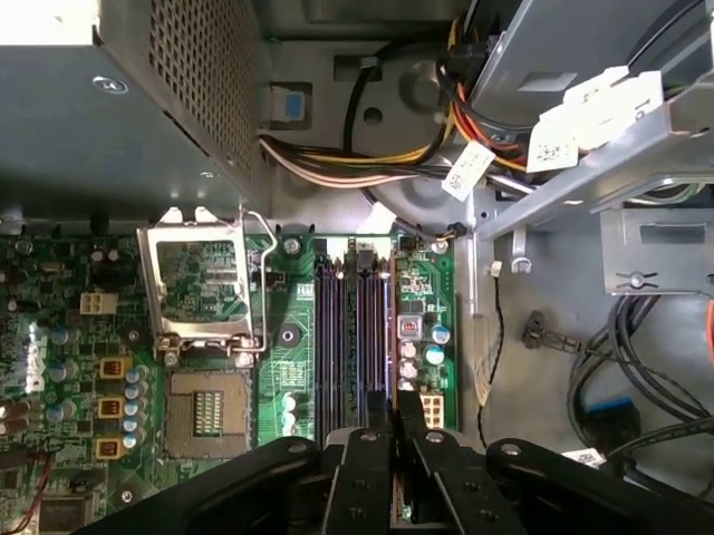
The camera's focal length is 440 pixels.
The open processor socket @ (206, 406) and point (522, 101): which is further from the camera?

The open processor socket @ (206, 406)

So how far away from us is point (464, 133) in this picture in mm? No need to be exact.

188 mm

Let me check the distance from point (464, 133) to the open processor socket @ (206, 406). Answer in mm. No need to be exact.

172 mm

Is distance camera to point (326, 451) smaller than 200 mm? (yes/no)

Yes

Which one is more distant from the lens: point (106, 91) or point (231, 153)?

Point (231, 153)

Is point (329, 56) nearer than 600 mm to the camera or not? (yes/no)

Yes

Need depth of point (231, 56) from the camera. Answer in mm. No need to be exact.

161 mm

